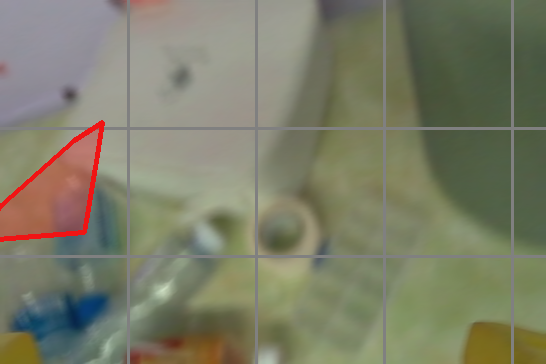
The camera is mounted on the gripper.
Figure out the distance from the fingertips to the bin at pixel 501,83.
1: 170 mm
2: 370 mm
1
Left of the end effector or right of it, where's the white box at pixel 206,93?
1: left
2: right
1
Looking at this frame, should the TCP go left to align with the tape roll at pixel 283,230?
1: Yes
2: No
2
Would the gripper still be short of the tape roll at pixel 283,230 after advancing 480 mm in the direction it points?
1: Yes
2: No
2
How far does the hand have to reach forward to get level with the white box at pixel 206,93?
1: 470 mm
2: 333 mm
2
